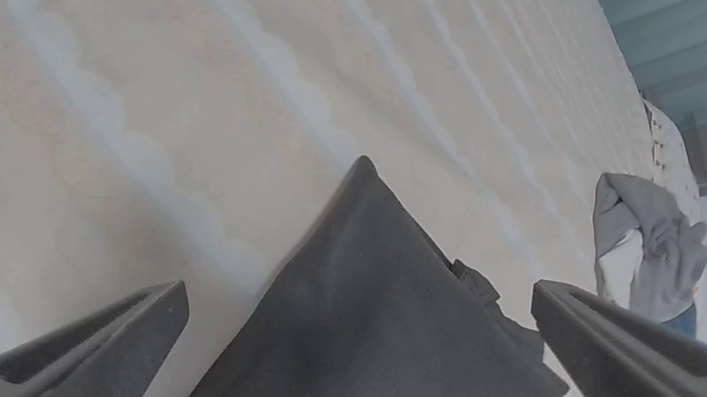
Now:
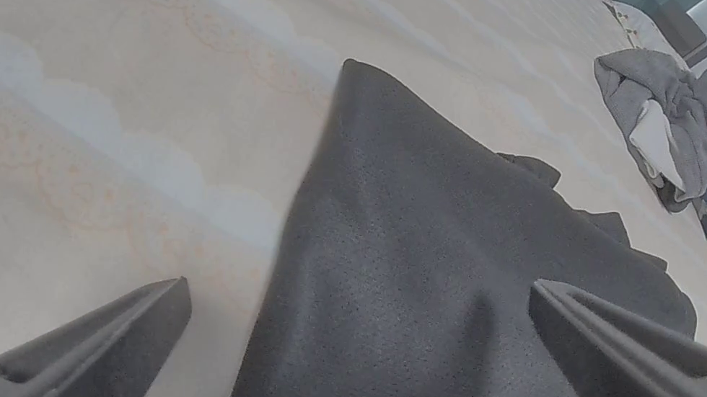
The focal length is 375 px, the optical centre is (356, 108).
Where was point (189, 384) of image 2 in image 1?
[171, 370]
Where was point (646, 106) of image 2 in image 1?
[629, 235]
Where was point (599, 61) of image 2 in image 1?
[605, 176]
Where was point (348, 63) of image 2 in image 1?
[361, 160]
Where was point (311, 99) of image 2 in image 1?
[322, 184]
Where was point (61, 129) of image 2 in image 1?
[131, 173]
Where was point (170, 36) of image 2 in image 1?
[230, 106]
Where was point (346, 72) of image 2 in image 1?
[356, 170]
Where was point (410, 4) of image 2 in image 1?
[442, 99]
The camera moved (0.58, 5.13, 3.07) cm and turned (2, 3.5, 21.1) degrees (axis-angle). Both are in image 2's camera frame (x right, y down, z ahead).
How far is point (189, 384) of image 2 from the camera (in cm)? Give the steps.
Match in image 1: (171, 370)
Lens distortion: too large to triangulate
Estimated depth ≈ 7.1 cm
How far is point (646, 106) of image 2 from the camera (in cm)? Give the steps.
Match in image 1: (629, 235)
Lens distortion: too large to triangulate
Estimated depth ≈ 41.3 cm
